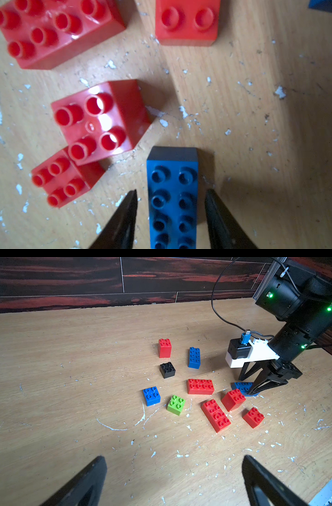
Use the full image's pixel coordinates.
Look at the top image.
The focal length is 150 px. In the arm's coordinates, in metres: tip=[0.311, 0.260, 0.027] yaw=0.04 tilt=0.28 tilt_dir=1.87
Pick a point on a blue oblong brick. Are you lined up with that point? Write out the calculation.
Blue oblong brick: at (172, 212)
Going straight down, the gripper lands at: (167, 198)
Offset right in the picture ≈ 0.003 m
Offset up in the picture ≈ -0.009 m
Picture right, in the arm's axes = (cos(yaw), sin(yaw)) = (cos(0.04), sin(0.04)) = (0.999, 0.040)
Picture up, in the arm's axes = (-sin(yaw), cos(yaw)) = (-0.040, 0.999)
Move = offset right × picture right + offset up × picture up = 0.003 × (0.999, 0.040) + (-0.009) × (-0.040, 0.999) = (0.003, -0.009) m
Target = tip + move = (0.311, 0.260) + (0.003, -0.009) = (0.314, 0.251) m
Distance to move = √(0.003² + (-0.009)²) = 0.009 m
Lined up (within 0.02 m)? 0.009 < 0.02, so yes
